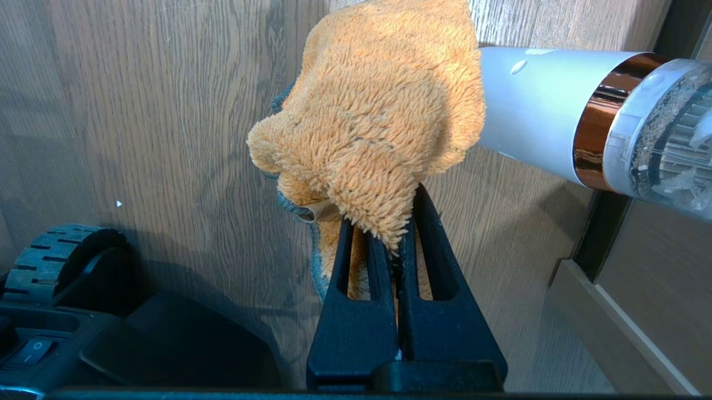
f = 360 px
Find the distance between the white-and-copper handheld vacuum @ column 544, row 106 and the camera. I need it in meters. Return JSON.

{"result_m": 0.198}

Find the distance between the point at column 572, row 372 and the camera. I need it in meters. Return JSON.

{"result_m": 0.561}

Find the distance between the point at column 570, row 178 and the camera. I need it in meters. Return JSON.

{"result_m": 0.208}

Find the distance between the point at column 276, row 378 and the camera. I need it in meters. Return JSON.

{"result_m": 0.511}

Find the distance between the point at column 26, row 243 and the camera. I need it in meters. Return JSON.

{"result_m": 0.481}

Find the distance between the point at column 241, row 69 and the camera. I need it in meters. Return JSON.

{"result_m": 0.381}

